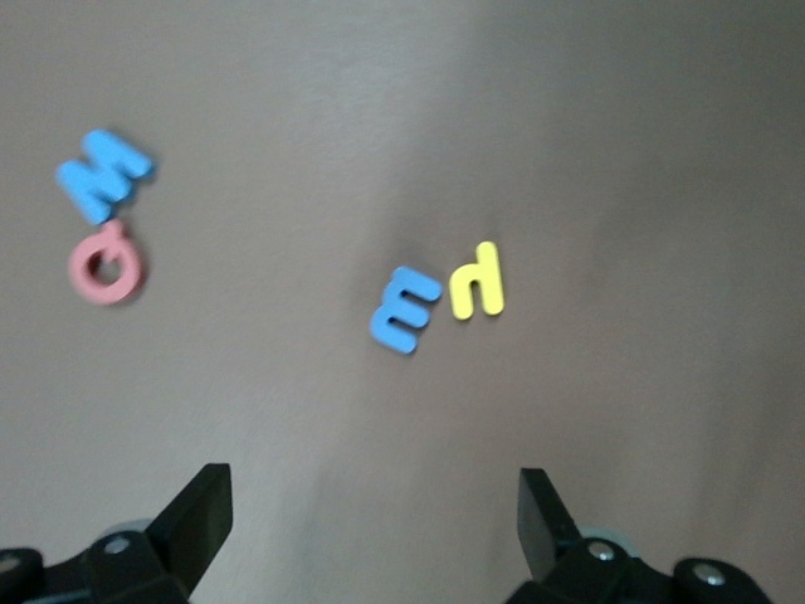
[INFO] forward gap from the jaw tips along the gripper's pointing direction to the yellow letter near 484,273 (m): 0.07
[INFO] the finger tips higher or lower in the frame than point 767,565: higher
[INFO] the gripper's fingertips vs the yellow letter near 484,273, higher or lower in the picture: lower
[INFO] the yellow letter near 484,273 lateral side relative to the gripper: right
